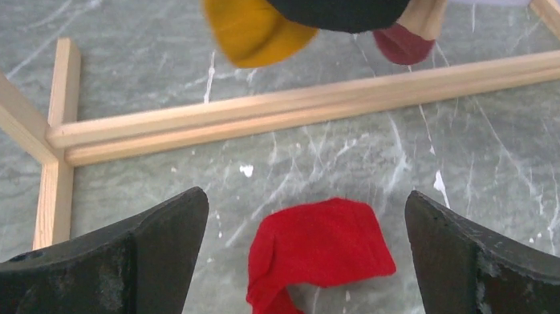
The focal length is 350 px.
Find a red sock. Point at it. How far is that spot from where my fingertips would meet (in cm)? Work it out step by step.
Where the fingertips would meet: pixel (304, 194), depth ≈ 14.9 cm
Red sock: pixel (318, 245), depth ≈ 22.8 cm
Forward = object depth - fingertip depth = 22.8 - 14.9 = 7.9 cm
Right of the fingertips ≈ 0.6 cm
Down from the fingertips ≈ 4.3 cm
Distance = sqrt(forward^2 + right^2 + down^2) = sqrt(7.9^2 + 0.6^2 + 4.3^2) = 9.0 cm
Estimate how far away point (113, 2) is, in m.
0.410
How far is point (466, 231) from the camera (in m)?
0.095
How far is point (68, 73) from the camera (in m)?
0.322
